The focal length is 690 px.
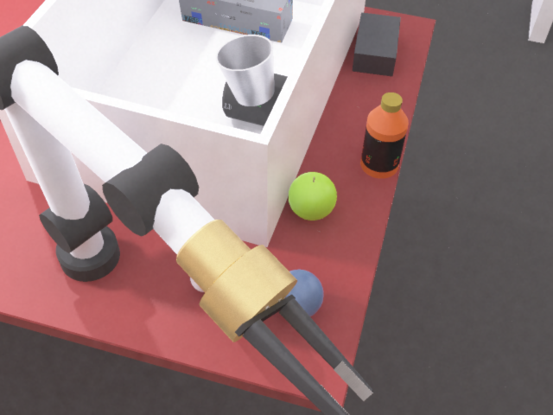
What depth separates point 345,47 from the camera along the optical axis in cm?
124.4

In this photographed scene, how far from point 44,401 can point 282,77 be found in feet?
3.48

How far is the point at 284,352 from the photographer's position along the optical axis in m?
0.60

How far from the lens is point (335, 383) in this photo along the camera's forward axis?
0.88 meters

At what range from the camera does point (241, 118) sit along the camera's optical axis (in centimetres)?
113.0

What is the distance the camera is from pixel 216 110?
1.18 meters

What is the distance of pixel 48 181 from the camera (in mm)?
833

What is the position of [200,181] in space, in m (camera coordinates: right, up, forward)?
(-0.105, 0.036, 0.939)

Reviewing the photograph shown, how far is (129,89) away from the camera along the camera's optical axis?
1.21m

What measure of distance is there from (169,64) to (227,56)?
0.24 meters

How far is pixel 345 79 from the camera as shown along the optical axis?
4.072 ft

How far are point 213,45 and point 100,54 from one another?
218 millimetres

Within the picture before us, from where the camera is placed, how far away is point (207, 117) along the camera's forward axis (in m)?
1.17

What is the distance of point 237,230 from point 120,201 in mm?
356

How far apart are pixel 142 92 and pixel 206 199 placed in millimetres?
338

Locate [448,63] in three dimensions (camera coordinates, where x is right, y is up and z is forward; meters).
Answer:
(0.624, 0.521, 2.475)

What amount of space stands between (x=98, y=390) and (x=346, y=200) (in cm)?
95.5

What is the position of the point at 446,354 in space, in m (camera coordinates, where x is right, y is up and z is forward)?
(0.439, -0.379, 1.769)
